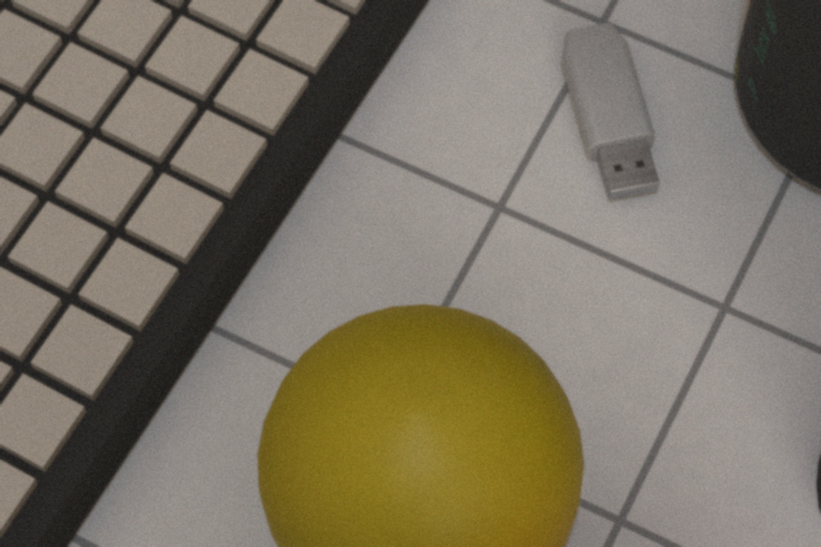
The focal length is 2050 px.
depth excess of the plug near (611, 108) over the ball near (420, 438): 96mm
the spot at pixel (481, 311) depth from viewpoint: 472mm
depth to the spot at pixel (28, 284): 458mm
